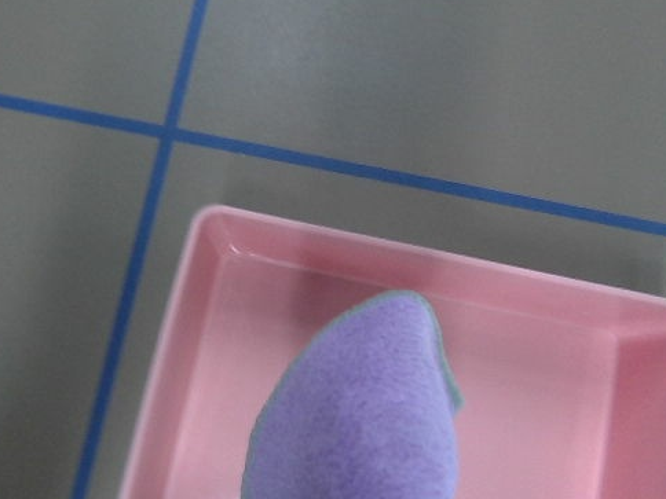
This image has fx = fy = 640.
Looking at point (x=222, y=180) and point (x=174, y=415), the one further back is point (x=222, y=180).
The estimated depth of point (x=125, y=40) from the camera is 47.9 cm.
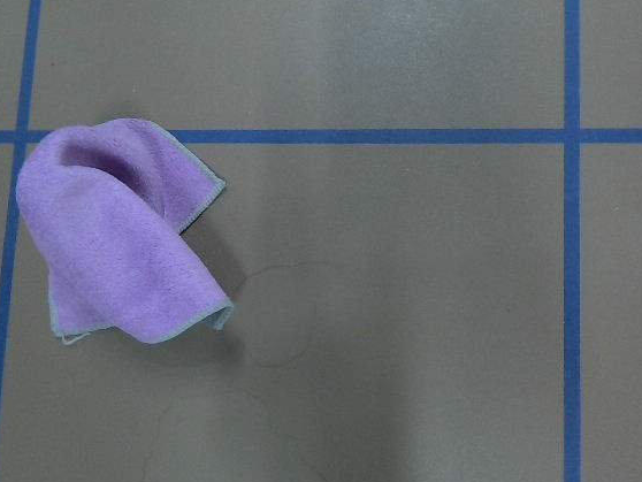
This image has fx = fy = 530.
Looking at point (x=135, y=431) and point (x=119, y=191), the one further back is point (x=135, y=431).
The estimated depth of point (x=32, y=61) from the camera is 41.6 cm.
